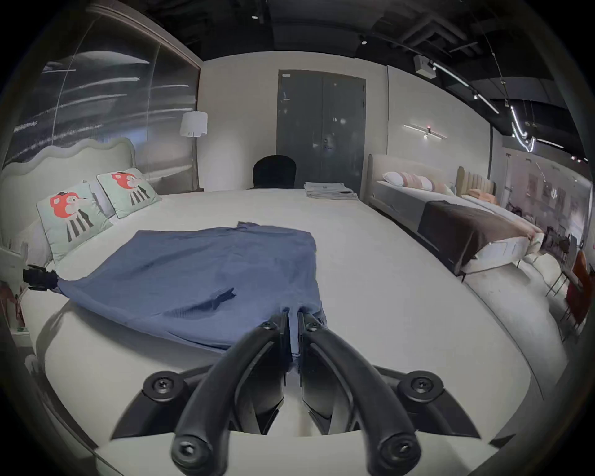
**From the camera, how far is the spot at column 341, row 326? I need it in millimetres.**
235 millimetres

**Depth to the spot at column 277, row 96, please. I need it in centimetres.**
213.0 centimetres

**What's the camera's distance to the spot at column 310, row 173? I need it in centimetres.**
270.9 centimetres

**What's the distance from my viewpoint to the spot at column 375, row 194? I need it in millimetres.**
2522 millimetres

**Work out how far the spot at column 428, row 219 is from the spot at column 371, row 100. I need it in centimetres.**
227.7 centimetres

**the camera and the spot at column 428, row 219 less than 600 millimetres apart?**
No

